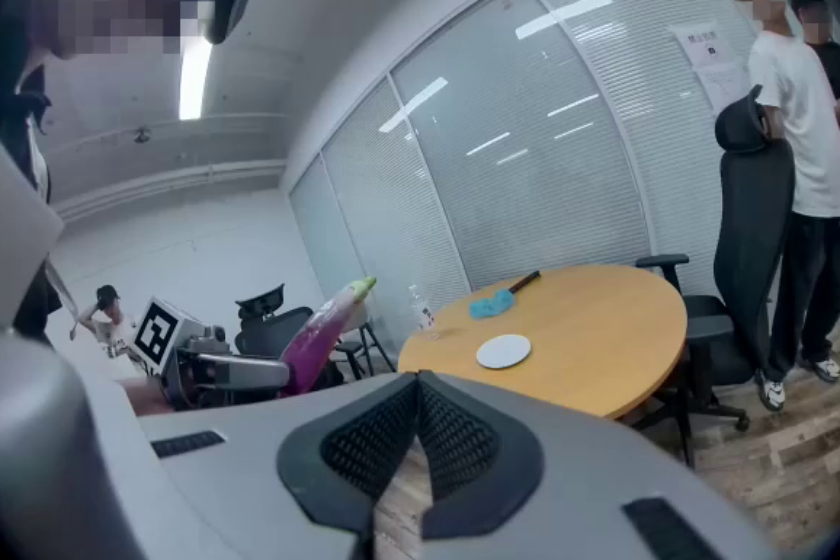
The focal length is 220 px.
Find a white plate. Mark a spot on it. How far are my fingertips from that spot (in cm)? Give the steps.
Where the fingertips would meet: pixel (410, 370), depth ≈ 10.7 cm
White plate: pixel (505, 351), depth ≈ 57.3 cm
Ahead = object depth - fingertip depth = 57.3 - 10.7 = 46.6 cm
Right of the fingertips ≈ 23.2 cm
Down from the fingertips ≈ 18.3 cm
Distance = √(ahead² + right² + down²) = √(46.6² + 23.2² + 18.3²) = 55.2 cm
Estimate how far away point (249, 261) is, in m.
2.347
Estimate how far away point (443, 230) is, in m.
1.451
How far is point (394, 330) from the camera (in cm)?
211.0
